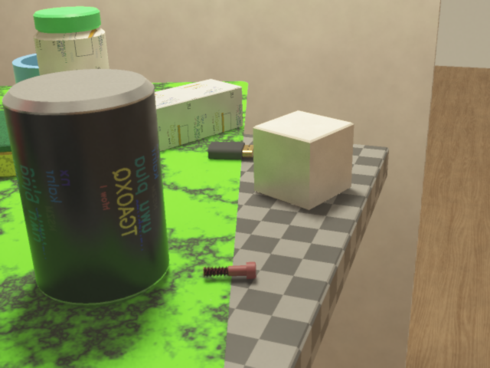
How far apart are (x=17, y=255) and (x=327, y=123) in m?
0.223

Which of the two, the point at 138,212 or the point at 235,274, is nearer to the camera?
the point at 138,212

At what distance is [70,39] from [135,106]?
0.831ft

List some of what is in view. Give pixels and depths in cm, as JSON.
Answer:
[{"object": "bolt", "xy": [233, 271], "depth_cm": 33.5}, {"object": "can", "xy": [89, 183], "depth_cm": 28.7}]

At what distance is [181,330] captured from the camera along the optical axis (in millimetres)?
298

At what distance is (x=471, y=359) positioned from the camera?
1.579 m

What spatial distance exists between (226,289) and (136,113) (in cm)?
10.7

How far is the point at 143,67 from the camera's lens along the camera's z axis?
993 mm

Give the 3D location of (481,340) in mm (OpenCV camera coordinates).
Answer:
(640, 423, 1649)

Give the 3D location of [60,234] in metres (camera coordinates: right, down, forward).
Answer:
(-0.090, 0.024, 0.298)

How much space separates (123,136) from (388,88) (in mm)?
647

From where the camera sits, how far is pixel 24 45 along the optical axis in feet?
3.474

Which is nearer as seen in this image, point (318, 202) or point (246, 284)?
point (246, 284)

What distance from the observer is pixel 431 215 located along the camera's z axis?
2.348 metres

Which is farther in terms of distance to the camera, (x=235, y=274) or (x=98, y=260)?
(x=235, y=274)

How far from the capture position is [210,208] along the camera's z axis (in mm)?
423

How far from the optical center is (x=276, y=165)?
0.424 metres

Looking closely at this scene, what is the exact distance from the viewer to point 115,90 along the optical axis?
290mm
